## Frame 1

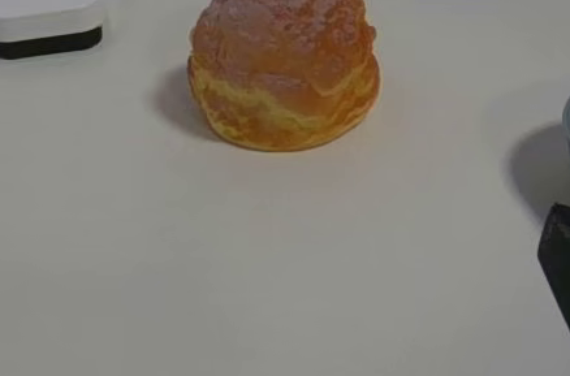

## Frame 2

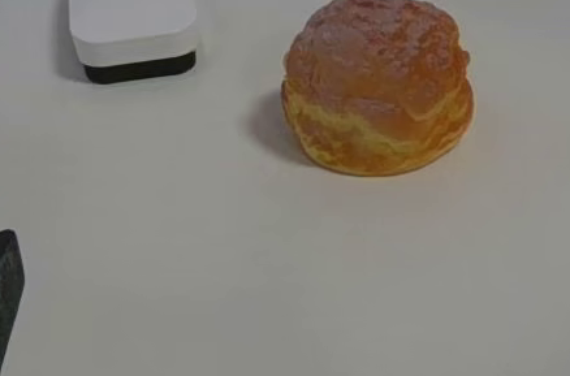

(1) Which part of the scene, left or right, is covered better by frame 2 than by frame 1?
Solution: left
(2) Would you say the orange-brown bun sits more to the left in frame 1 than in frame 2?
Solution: yes
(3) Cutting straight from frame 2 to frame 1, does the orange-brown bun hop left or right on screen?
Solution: left
